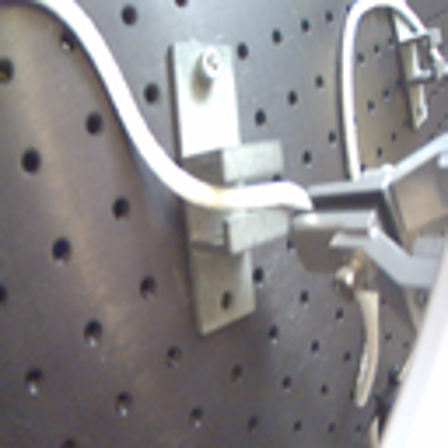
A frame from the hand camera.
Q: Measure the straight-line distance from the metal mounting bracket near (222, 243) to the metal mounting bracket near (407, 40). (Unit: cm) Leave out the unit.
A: 22.0
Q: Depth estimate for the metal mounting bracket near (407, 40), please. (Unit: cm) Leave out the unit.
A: 25.1
